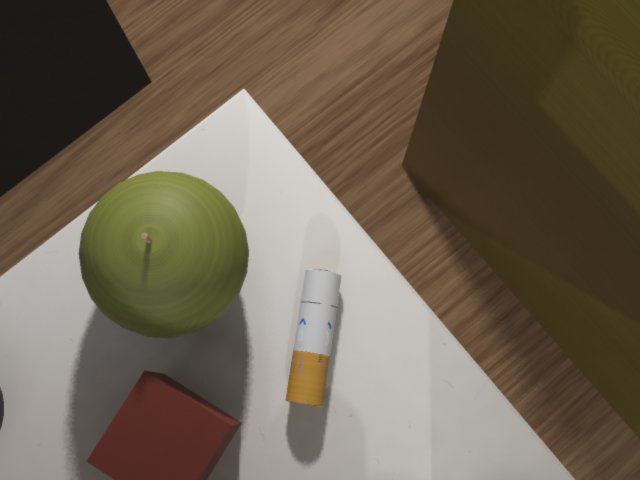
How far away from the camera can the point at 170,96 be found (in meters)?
1.09

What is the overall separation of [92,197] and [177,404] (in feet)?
2.40

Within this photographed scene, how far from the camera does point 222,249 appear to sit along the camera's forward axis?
0.38 meters

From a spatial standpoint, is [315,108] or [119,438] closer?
[119,438]

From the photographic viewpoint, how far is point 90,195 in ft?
3.49

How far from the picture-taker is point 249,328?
42.9cm

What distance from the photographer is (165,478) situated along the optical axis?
14.61 inches

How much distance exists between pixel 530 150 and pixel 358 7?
19.20 inches

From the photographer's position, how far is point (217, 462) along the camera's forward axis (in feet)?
1.37

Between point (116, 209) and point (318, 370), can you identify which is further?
point (318, 370)

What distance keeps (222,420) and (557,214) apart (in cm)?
45.3

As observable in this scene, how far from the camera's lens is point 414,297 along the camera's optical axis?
43.1 cm

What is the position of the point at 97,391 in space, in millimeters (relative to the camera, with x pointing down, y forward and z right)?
(75, 424, -111)

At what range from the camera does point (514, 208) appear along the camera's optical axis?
32.40 inches

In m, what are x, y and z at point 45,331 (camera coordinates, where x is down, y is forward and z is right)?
(0.046, 0.430, -0.139)

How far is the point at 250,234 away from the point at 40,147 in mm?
674

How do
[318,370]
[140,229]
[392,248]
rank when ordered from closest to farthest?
[140,229] < [318,370] < [392,248]
